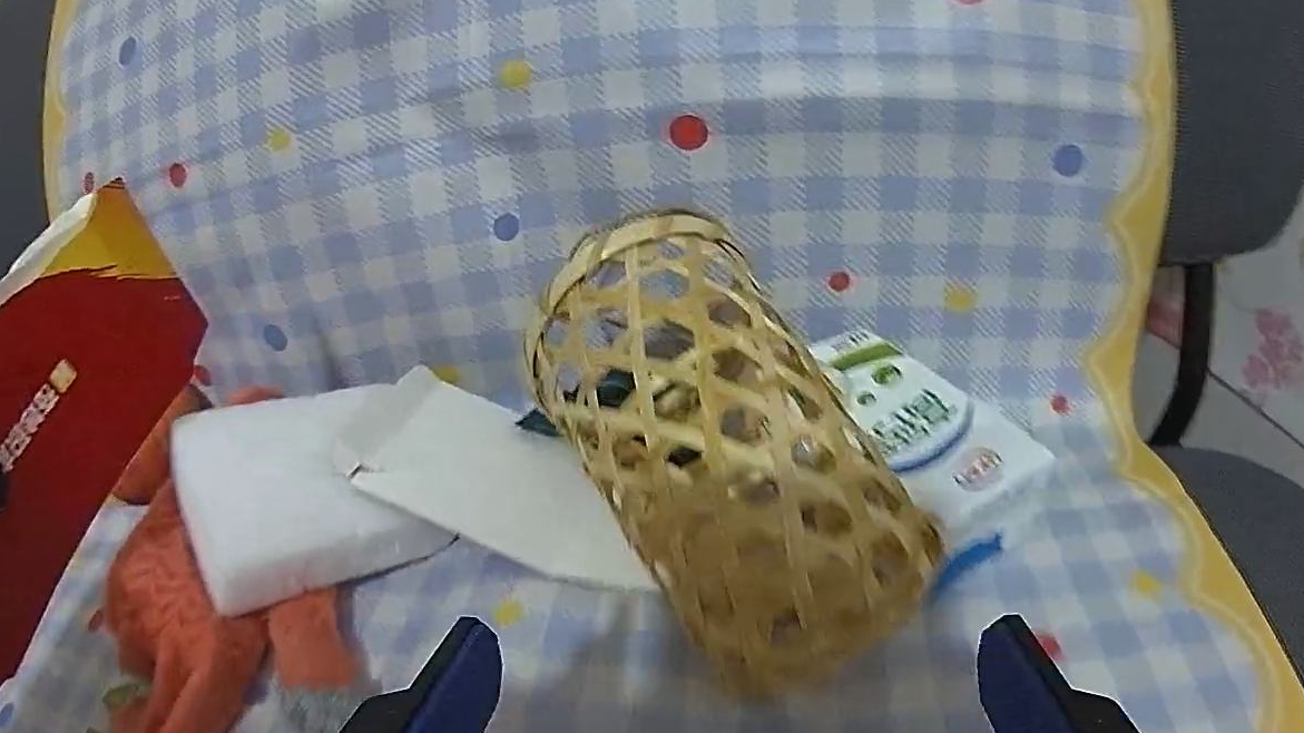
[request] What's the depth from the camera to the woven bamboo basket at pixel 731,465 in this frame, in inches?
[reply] It's about 6.6 inches away.
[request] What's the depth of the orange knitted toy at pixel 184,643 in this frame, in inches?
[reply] It's about 6.3 inches away.
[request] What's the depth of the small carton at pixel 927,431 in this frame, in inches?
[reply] It's about 9.7 inches away.
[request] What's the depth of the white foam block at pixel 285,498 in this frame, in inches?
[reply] It's about 7.7 inches away.
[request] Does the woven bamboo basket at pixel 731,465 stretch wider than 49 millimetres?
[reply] yep
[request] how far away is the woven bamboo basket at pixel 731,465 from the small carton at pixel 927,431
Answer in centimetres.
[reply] Around 10.7 centimetres, point to point.
